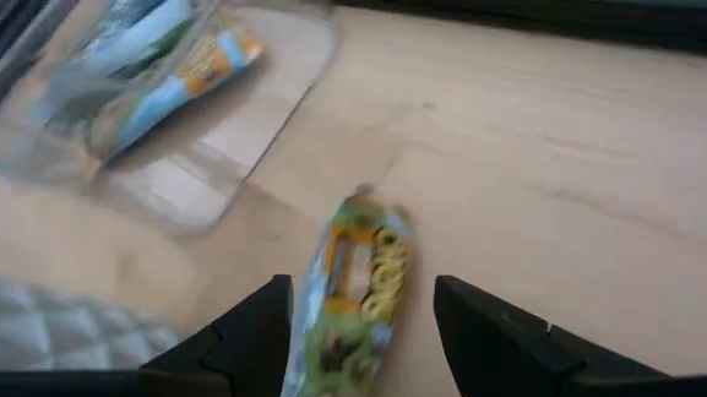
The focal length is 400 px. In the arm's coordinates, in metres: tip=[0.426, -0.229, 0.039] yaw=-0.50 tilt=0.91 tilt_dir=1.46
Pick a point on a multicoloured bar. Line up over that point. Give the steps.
Multicoloured bar: at (355, 288)
Spot straight below the gripper: (399, 315)
Offset right in the image ~ -0.012 m
Offset up in the image ~ 0.010 m
Image right, in the arm's axes = (cos(yaw), sin(yaw)) = (cos(-0.50), sin(-0.50)) = (0.878, -0.479)
Image up, in the arm's axes = (-sin(yaw), cos(yaw)) = (0.479, 0.878)
Move = offset right * image right + offset up * image up = -0.012 * (0.878, -0.479) + 0.010 * (0.479, 0.878) = (-0.006, 0.015) m
Goal = tip + move = (0.426, -0.229) + (-0.006, 0.015) = (0.420, -0.214) m
Length of the move = sqrt((-0.006)**2 + 0.015**2) = 0.016 m
Lined up before the move (within 0.02 m)? 0.016 < 0.02, so yes
